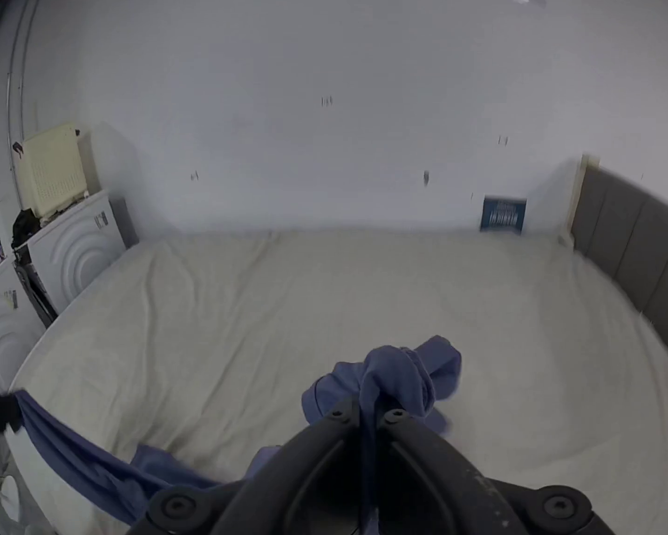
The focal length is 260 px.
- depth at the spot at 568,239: 69 cm
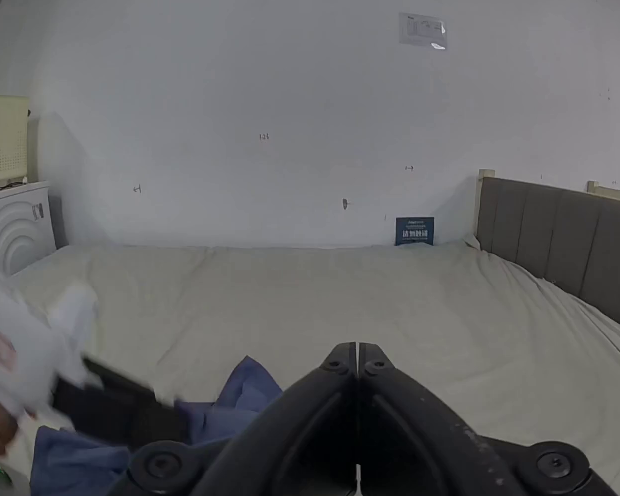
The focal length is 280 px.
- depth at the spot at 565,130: 97 cm
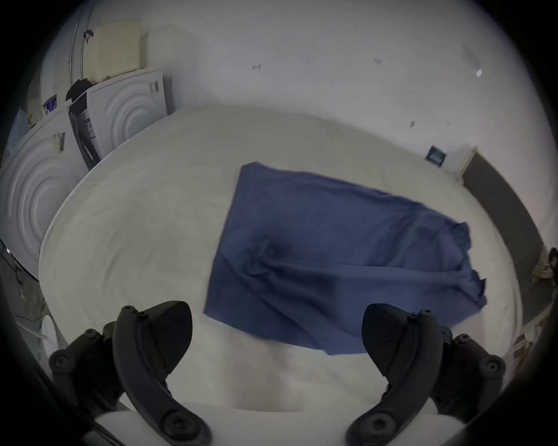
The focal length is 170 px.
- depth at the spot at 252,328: 16 cm
